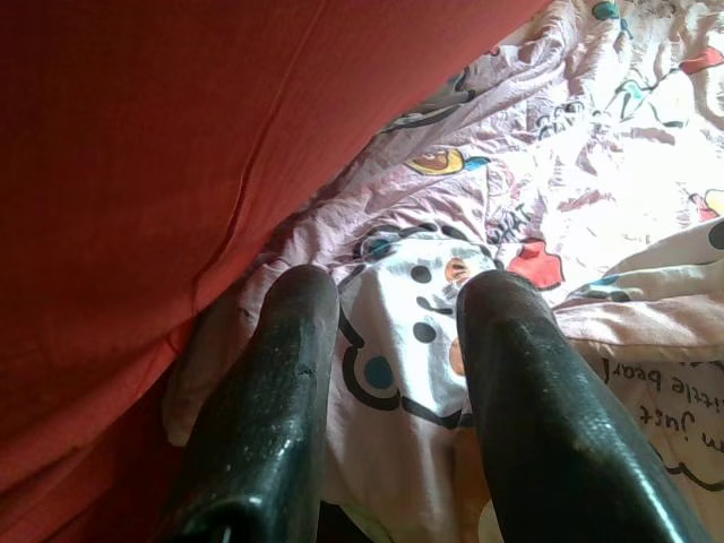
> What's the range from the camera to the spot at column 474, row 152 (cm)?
56.0 centimeters
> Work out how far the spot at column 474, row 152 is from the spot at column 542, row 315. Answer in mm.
518 millimeters
